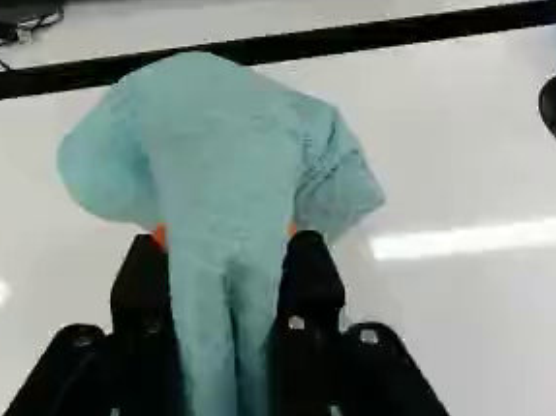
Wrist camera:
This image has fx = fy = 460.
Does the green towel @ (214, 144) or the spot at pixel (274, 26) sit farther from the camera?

The spot at pixel (274, 26)

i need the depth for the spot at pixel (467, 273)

28.8 cm

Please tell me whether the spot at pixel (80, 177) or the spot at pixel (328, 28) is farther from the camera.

The spot at pixel (328, 28)

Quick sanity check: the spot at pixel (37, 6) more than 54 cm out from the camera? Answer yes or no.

No

